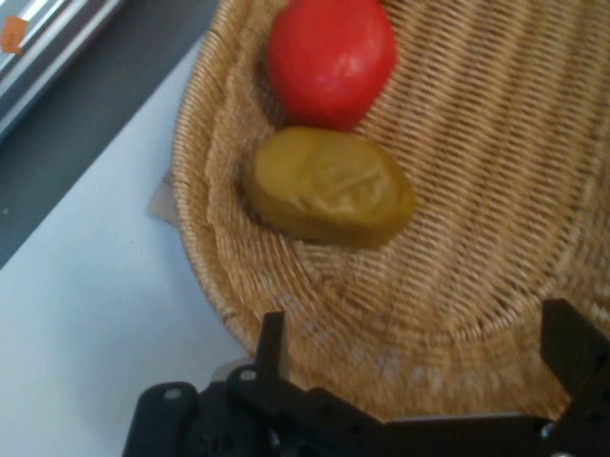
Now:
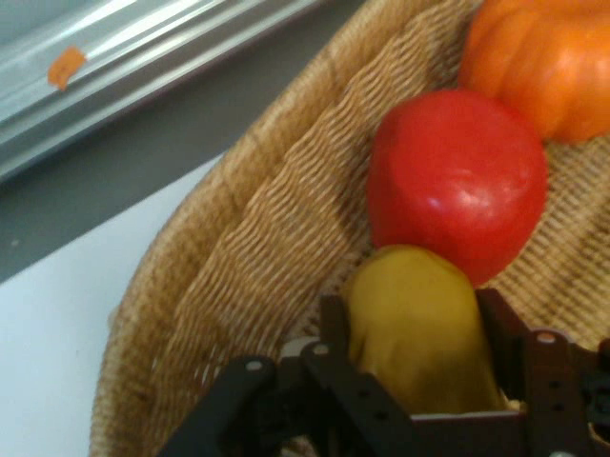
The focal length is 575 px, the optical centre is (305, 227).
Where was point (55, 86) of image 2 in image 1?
[10, 52]
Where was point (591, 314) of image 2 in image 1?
[488, 93]
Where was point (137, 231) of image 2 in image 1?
[141, 141]
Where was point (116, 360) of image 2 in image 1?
[185, 209]
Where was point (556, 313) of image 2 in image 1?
[464, 100]
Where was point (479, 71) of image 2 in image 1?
out of view
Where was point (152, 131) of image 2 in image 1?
[103, 66]
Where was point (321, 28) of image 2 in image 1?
out of view
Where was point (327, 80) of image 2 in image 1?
out of view
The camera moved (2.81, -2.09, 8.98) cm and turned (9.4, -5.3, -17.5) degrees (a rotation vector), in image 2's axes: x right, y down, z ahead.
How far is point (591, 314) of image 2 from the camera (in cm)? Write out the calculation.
Same point in image 1: (488, 93)
Lens distortion: small
With the camera's turn undone = (488, 93) rotated by (-9.4, 5.3, 17.5) degrees = (563, 255)
Shift in y = 255 - 314 = -59 px
Pixels from centre = 255 - 227 = 28 px
Depth = (focal length * move down - pixels from centre * move ahead) / shift = (575 * (-2.09) - 28 * 8.98) / (-59) = (-1201.75 - 251.44) / (-59) = -1453.19 / (-59) = 24.6 cm
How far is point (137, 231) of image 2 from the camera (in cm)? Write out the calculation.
Same point in image 1: (141, 141)
Lens distortion: small
With the camera's turn undone = (141, 141) rotated by (-9.4, 5.3, 17.5) degrees = (217, 200)
Shift in x = 217 - 137 = 80 px
Pixels from centre = 217 - 305 = -88 px
Depth = (focal length * move right - pixels from centre * move ahead) / shift = (575 * 2.81 - (-88) * 8.98) / 80 = (1615.75 - (-790.24)) / 80 = 2405.99 / 80 = 30.1 cm
